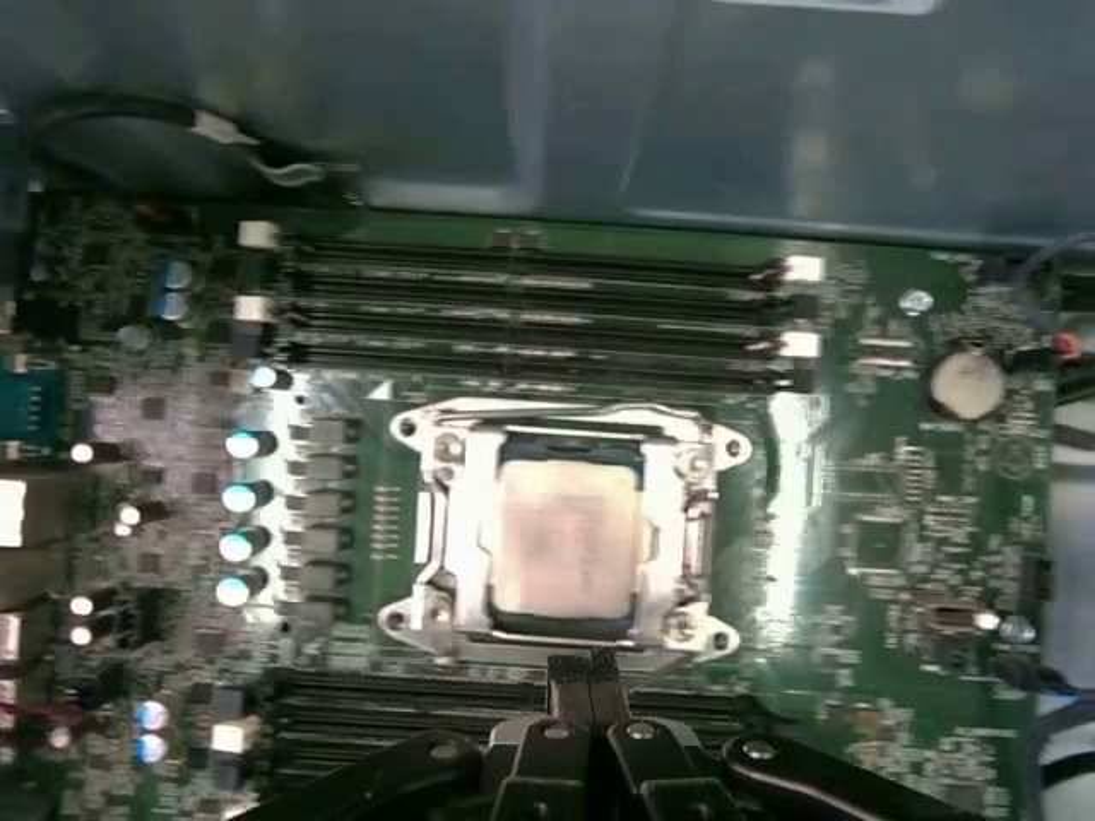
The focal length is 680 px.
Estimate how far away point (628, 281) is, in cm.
19.6
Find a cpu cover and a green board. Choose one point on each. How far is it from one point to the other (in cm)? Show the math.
Cpu cover: at (698, 512), depth ≈ 19.1 cm
Green board: at (892, 512), depth ≈ 19.8 cm
Gap in the image plane ≈ 5.9 cm
Depth gap = 19.8 − 19.1 = 0.7 cm
Distance = √(gap in the image plane² + depth gap²) = √(5.9² + 0.7²) = 5.9 cm
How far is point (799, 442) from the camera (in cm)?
19.8
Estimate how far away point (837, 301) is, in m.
0.199
